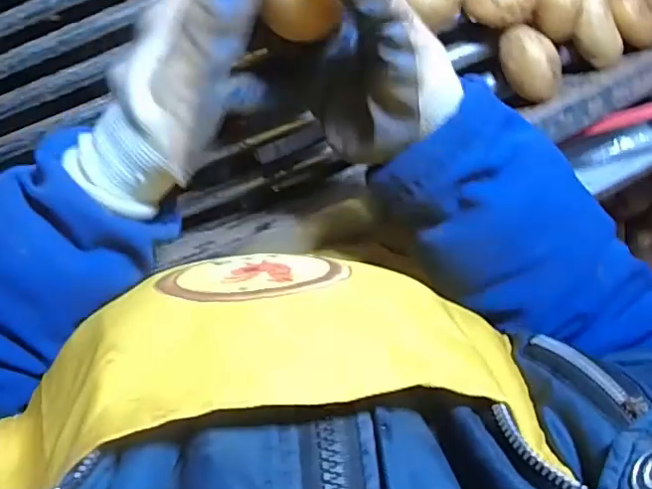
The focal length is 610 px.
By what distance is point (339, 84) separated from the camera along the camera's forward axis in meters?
0.333

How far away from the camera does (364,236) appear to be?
45.2 centimetres

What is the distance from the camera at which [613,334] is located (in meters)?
0.321

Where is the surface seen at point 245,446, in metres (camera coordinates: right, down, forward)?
(-0.021, 0.060, 0.173)

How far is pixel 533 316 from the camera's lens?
1.062ft

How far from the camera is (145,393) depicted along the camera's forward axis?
0.174 metres

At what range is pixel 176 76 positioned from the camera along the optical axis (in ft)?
0.807

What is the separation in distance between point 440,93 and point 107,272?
0.608 feet

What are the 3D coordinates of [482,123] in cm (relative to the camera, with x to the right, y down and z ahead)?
(8.4, -6.0, 31.3)

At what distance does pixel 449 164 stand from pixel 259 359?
16.7cm

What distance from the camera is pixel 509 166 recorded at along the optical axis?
32.0 cm

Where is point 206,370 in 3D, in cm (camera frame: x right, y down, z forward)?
(-3.5, 3.9, 18.3)

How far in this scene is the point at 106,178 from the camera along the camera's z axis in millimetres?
269

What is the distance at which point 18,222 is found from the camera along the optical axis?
26.3 centimetres
